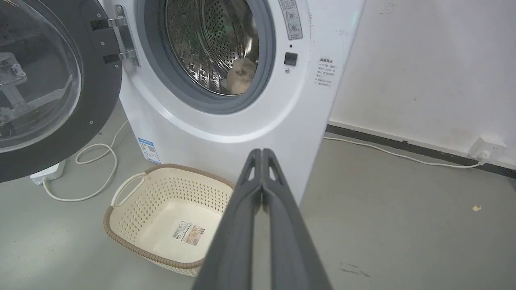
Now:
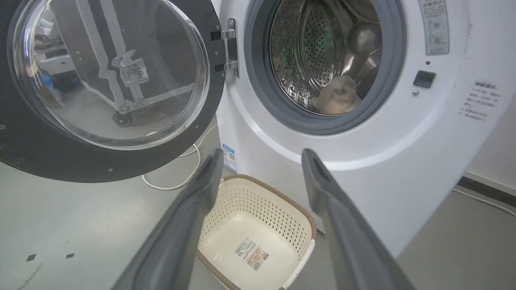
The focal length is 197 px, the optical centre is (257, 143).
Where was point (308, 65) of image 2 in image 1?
[214, 49]
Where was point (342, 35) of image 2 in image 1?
[238, 18]
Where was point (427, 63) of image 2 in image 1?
[290, 46]
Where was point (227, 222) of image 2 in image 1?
[160, 212]
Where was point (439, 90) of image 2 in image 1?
[301, 66]
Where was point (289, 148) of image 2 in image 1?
[203, 129]
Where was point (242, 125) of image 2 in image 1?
[154, 114]
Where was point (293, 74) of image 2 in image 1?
[201, 58]
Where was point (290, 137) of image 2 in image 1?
[203, 119]
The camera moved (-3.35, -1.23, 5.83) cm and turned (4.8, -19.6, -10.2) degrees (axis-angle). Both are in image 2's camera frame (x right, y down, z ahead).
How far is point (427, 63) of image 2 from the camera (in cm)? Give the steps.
Same point in image 1: (290, 46)
Lens distortion: too large to triangulate
Depth by eye ~ 26.7 cm
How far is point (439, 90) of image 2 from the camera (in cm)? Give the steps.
Same point in image 1: (301, 66)
Lens distortion: too large to triangulate
Depth by eye ~ 26.8 cm
